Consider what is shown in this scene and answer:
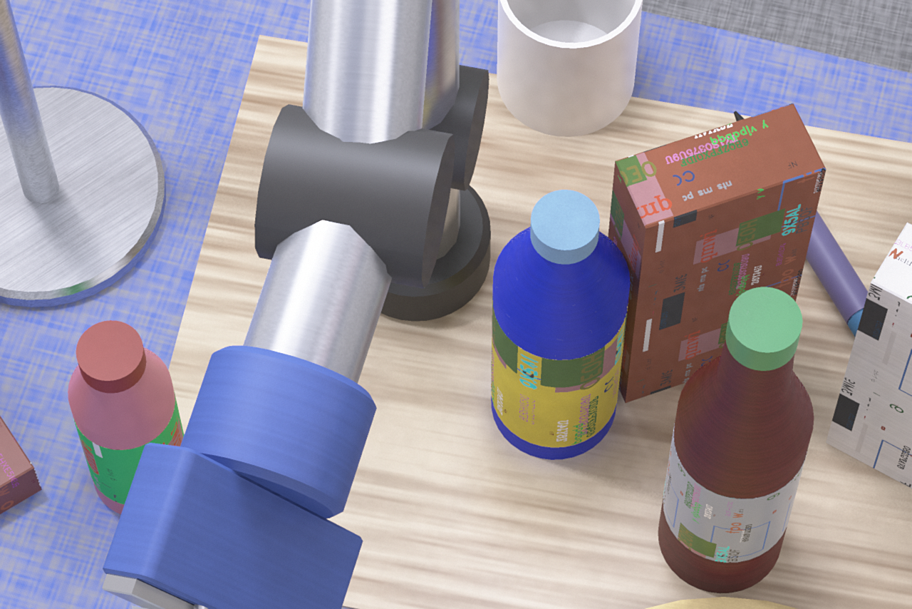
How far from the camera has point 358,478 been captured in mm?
1343

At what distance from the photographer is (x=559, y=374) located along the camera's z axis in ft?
4.134

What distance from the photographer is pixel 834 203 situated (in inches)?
55.56

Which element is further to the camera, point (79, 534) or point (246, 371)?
point (79, 534)

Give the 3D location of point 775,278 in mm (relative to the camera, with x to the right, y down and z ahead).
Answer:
(150, -12, 1294)

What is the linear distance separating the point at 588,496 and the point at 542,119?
0.207m

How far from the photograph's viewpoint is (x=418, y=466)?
4.414 ft

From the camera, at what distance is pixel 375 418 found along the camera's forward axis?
1.357m

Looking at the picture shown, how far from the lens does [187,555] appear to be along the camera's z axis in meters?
0.930

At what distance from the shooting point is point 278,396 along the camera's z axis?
0.947m

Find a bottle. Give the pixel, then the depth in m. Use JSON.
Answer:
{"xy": [120, 406], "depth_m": 1.237}

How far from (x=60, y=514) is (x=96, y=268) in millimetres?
129

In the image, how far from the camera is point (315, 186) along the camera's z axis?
972 mm

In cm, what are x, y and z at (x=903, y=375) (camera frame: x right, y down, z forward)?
(20.3, 3.2, 125.0)

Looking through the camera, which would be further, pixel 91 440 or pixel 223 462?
pixel 91 440

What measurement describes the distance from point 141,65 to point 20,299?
154 mm

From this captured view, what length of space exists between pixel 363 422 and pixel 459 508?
0.375 meters
